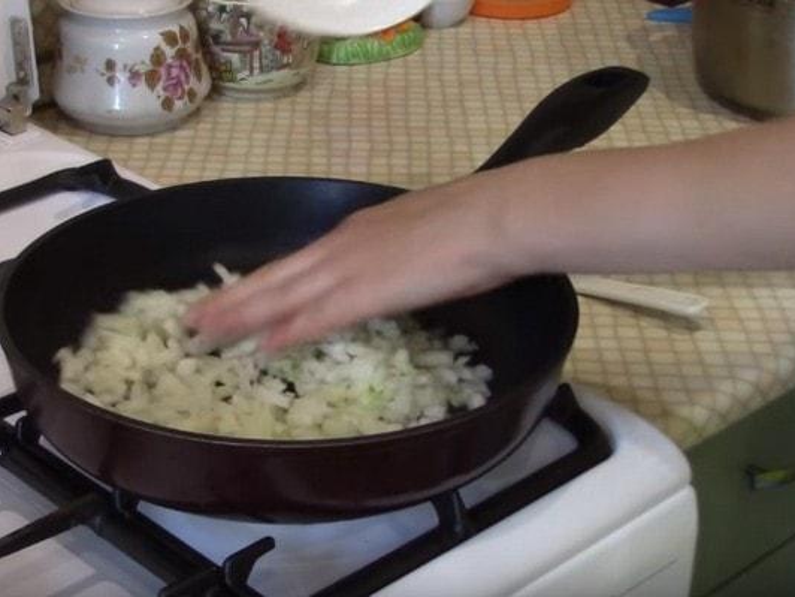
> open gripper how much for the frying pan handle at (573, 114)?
Roughly 32 mm
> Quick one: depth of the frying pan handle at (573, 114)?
Roughly 1168 mm
